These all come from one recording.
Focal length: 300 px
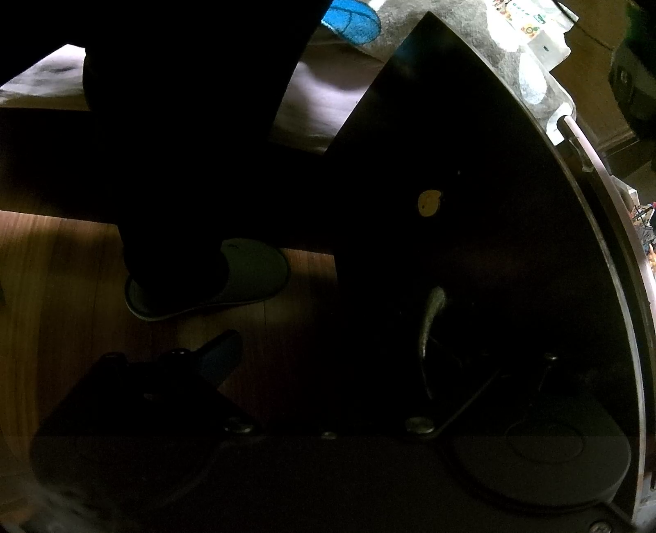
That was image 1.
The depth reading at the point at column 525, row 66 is 0.280 metres.
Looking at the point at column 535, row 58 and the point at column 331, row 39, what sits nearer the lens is the point at column 331, row 39.
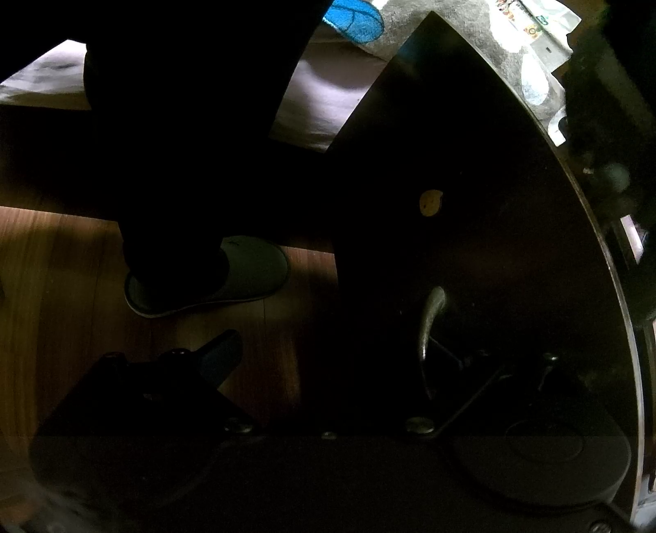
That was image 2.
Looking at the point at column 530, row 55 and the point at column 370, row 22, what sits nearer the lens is the point at column 370, row 22.
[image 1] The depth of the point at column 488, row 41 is 0.249 metres.
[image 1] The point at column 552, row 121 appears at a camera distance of 0.359 metres.
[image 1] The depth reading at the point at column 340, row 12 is 0.221 metres.
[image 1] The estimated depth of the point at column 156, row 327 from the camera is 0.414 metres.
